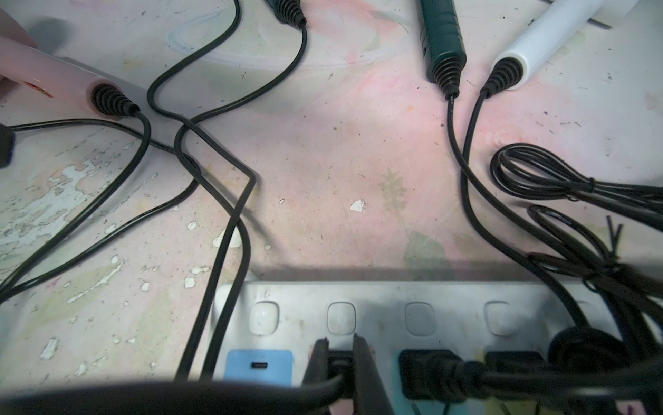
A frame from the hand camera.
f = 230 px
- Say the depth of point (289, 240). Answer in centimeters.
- Its depth is about 16.9 cm.
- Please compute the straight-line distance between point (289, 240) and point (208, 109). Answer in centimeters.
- roughly 14.6 cm
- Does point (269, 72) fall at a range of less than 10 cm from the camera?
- No.
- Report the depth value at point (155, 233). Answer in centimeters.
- 17.3 cm, roughly.
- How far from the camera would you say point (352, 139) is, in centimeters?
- Estimated at 20.0 cm.
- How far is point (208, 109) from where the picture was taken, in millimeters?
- Estimated at 216 mm.
